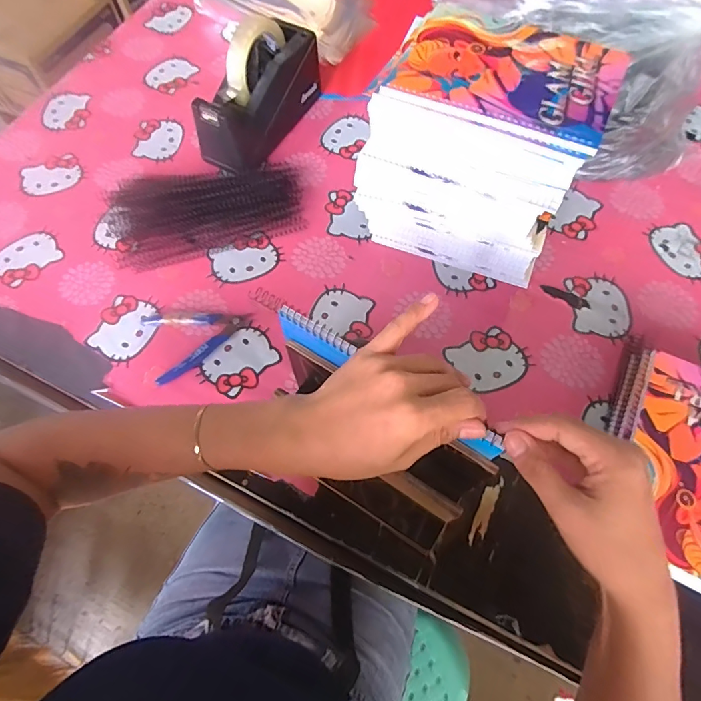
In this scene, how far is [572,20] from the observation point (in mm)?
492

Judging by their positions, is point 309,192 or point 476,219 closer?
point 476,219

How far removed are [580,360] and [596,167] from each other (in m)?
0.262

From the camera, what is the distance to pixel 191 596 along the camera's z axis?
0.556 meters

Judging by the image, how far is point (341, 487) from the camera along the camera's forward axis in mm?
440

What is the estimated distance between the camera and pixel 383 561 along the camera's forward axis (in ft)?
1.363

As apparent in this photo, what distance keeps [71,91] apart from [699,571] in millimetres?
980

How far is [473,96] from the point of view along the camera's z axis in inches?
16.03

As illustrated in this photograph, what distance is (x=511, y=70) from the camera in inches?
16.78

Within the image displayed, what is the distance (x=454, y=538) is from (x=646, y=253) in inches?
16.88

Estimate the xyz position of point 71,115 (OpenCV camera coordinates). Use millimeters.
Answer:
(-428, -360, 690)

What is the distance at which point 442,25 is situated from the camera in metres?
0.457

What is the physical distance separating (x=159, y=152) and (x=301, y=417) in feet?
1.776

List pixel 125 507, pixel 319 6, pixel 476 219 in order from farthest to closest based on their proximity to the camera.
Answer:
pixel 125 507 > pixel 319 6 > pixel 476 219

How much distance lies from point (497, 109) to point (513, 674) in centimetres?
127.7

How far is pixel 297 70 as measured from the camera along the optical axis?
615mm

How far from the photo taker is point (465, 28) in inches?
17.99

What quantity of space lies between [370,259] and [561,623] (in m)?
0.428

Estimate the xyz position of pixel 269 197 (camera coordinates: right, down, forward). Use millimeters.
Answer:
(-105, -199, 582)

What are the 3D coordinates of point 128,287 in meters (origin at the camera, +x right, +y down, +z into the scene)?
(-0.272, -0.077, 0.548)

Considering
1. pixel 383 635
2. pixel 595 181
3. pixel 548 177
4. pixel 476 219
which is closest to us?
pixel 548 177

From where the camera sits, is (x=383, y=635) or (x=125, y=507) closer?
(x=383, y=635)

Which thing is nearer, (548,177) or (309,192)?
(548,177)
